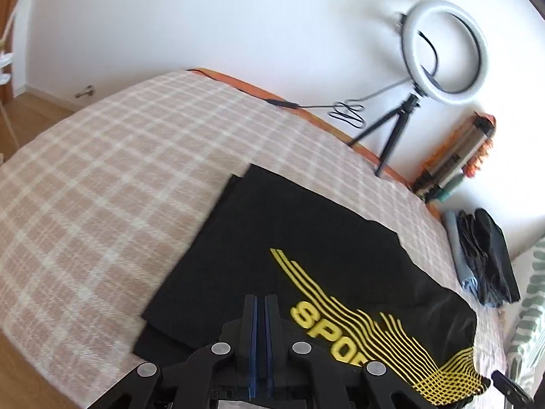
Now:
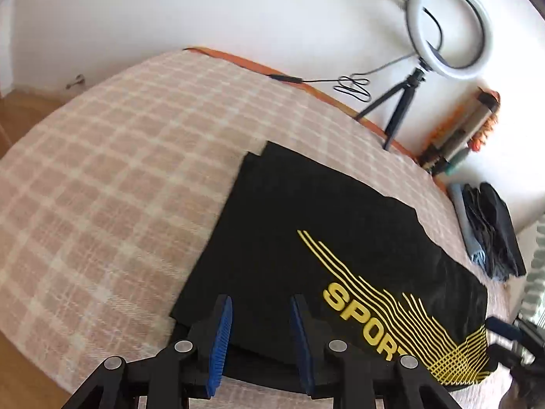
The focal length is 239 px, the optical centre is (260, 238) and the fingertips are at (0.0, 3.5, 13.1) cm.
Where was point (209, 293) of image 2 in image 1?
[178, 301]
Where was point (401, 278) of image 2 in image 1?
[380, 299]
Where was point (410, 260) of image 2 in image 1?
[391, 282]
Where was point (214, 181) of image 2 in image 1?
[197, 201]
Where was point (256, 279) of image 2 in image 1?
[224, 292]
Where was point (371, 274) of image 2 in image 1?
[346, 294]
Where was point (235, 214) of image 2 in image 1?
[212, 232]
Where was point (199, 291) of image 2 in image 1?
[169, 299]
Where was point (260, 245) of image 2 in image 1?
[232, 261]
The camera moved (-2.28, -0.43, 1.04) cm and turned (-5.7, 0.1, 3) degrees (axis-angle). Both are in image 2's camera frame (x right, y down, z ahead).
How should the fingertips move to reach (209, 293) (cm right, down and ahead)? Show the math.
Match in image 1: (178, 301)
Lens distortion: too large to triangulate
Depth by eye ≈ 15.7 cm
Right of the camera ≈ -3.5 cm
Down from the camera ≈ 3.7 cm
Offset = (right, down, depth) - fingertips = (-3.5, 3.7, 15.7) - (0.0, 3.5, 13.1) = (-3.5, 0.2, 2.6) cm
Between the fingers? no
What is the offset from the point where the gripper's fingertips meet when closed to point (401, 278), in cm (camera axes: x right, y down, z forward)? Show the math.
Match in image 1: (380, 299)
Lens distortion: too large to triangulate
Depth by eye ≈ 22.9 cm
Right of the camera ≈ 15.6 cm
Down from the camera ≈ 4.4 cm
Offset = (right, down, depth) - fingertips = (15.6, 4.4, 22.9) - (0.0, 3.5, 13.1) = (15.6, 0.9, 9.8) cm
Between the fingers? no
